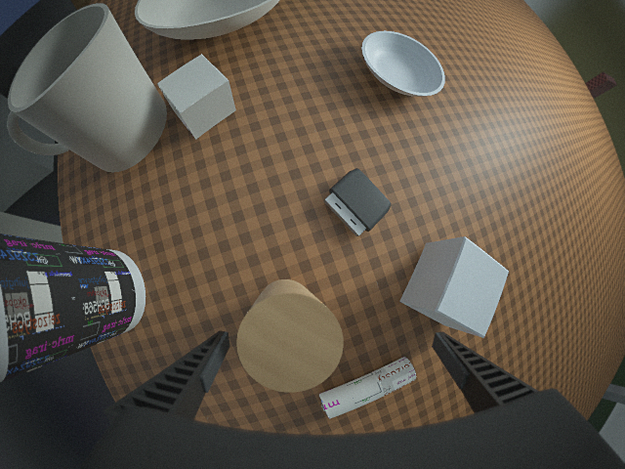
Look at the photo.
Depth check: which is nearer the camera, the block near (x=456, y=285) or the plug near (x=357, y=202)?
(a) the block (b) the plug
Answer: a
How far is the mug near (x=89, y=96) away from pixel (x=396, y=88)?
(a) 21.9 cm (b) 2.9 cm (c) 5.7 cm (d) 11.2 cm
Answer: a
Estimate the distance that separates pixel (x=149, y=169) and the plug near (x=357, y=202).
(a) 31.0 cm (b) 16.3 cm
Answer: b
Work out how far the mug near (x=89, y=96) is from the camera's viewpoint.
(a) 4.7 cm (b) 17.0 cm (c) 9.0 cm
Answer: c
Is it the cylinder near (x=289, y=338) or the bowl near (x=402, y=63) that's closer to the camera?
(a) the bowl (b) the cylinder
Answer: b
